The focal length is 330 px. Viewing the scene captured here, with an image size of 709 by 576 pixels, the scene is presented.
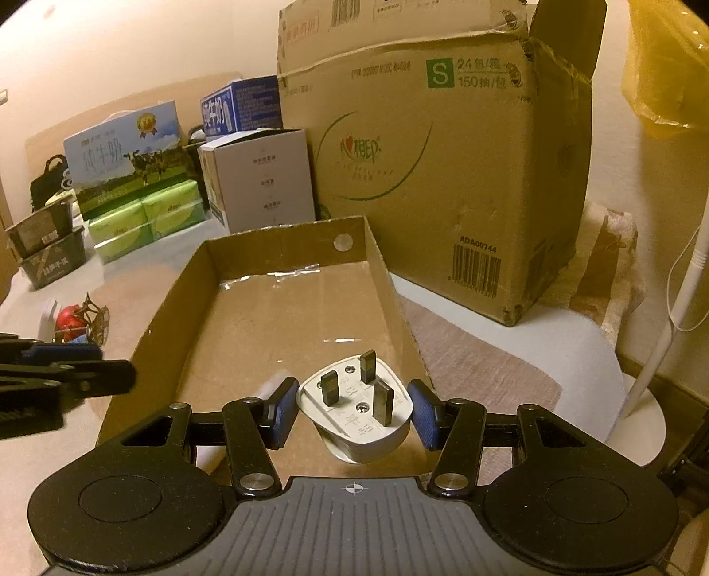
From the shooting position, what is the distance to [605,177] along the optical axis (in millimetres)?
580

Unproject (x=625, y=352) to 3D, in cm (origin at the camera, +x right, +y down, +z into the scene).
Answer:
(79.4, 13.4, 71.9)

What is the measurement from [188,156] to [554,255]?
752 millimetres

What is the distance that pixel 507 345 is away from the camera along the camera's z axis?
0.29 meters

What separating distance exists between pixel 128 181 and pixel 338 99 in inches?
20.51

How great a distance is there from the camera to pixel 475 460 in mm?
64

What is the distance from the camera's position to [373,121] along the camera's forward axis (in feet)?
1.04

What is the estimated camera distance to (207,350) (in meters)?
0.31

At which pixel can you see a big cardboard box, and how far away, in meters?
[443, 177], 0.287 meters

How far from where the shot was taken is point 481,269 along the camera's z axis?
0.992ft

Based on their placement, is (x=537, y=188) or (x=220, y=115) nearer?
(x=537, y=188)

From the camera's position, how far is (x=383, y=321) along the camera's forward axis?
0.33 meters

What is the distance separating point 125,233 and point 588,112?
81.7 cm

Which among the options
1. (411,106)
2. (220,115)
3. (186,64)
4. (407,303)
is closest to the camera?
(411,106)

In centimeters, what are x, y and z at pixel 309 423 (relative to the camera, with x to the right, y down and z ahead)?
(-3.2, 8.7, 23.7)

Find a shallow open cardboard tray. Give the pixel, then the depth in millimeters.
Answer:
(284, 239), 405 millimeters

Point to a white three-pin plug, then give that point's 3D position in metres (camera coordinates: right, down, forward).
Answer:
[355,408], at (0.001, 0.039, 0.123)

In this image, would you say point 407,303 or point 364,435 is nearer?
point 364,435

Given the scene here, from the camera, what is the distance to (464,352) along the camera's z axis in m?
0.28

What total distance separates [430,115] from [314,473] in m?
0.31
